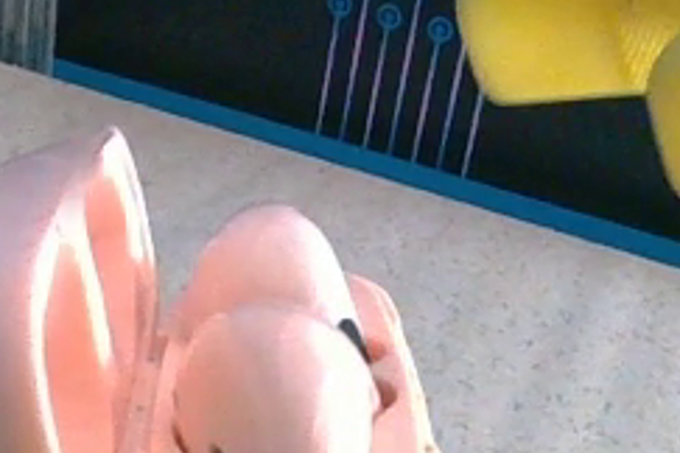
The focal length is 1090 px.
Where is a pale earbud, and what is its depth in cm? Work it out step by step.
Position in the image: (272, 390)
Endpoints: (174, 411), (376, 411)
Apparent span = 376 - 174 = 202 px
True span: about 1.3 cm
Distance from the camera = focal length * true span / apparent span = 1090 * 1.3 / 202 = 7.0 cm
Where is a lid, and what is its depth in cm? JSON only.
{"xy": [12, 306], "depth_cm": 6.3}
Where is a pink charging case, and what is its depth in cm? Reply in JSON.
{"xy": [18, 362], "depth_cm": 6.1}
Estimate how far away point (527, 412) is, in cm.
48.1
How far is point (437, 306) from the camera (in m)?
0.56
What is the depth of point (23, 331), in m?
0.06
